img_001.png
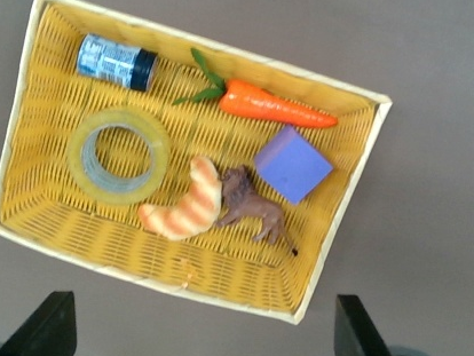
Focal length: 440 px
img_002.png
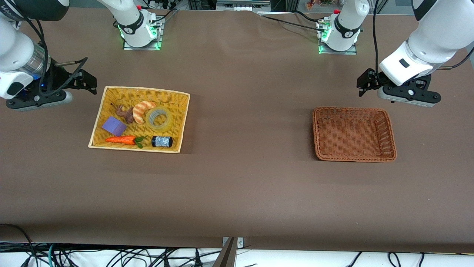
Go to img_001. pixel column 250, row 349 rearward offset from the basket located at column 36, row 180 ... 90 millimeters.
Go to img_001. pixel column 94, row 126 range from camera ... 486 millimeters.
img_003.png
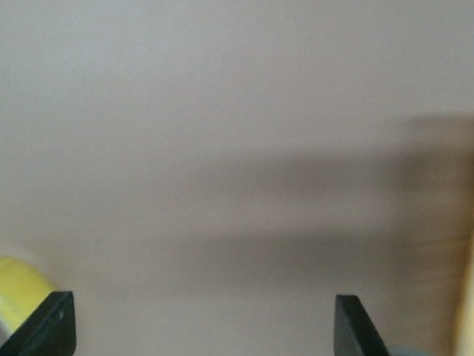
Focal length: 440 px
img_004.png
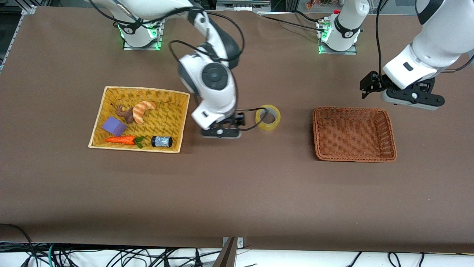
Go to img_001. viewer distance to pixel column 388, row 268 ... 601 millimeters.
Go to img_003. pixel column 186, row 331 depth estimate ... 378 millimeters.
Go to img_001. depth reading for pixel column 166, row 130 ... 541 millimeters.
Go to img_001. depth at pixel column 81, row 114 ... 534 millimeters.
